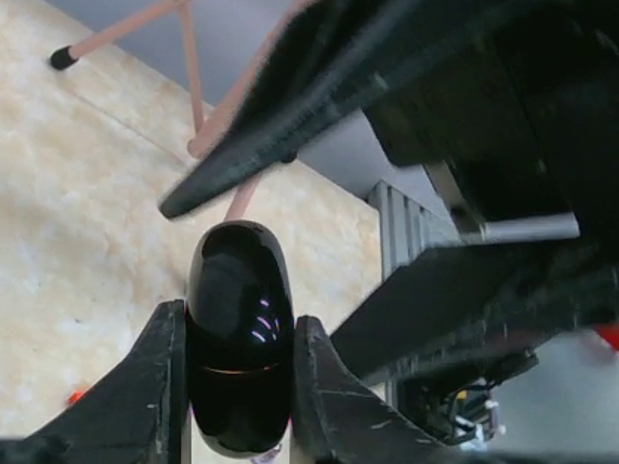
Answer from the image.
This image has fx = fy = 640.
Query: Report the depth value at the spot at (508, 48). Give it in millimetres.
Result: 168 millimetres
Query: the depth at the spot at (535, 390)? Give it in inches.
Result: 32.0 inches
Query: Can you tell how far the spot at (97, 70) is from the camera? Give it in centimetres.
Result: 67.7 centimetres
